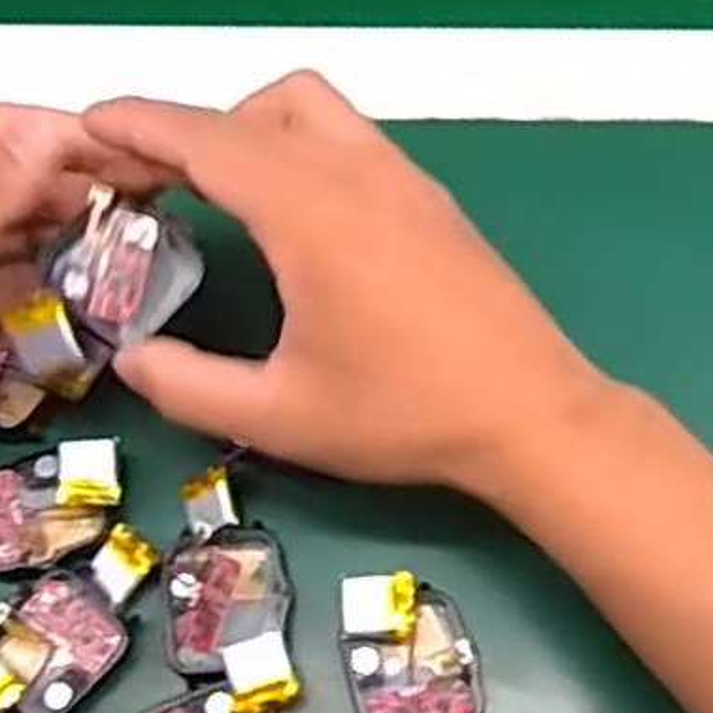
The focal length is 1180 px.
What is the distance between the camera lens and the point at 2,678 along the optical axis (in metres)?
0.350

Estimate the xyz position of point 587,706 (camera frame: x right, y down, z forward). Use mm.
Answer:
(71, 107, 357)

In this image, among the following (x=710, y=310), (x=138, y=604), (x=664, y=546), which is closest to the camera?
(x=664, y=546)

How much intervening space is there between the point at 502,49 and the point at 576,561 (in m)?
0.231

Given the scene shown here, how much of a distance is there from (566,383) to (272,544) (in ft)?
0.372

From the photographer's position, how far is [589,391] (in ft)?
1.015

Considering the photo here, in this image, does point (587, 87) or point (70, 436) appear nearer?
point (70, 436)

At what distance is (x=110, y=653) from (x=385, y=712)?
8.5 cm

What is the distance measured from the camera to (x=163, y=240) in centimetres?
35.3

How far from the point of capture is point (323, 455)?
31.5 centimetres

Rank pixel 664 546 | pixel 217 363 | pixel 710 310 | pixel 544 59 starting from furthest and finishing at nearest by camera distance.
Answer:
pixel 544 59 > pixel 710 310 > pixel 217 363 > pixel 664 546

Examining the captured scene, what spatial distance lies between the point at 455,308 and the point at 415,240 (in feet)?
0.068

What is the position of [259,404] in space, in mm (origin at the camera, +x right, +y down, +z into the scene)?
(-25, 13, 313)

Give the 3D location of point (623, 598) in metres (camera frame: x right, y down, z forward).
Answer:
(0.068, 0.061, 0.295)

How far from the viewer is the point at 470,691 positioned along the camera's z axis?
347 mm

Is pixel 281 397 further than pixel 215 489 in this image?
No

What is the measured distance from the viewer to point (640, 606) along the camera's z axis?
0.293 m

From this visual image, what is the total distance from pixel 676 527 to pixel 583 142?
0.627 feet

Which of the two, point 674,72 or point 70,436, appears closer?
point 70,436

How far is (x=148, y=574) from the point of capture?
1.194ft

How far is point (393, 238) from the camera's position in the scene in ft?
1.002

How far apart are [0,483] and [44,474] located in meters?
0.013

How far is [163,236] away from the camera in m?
0.353
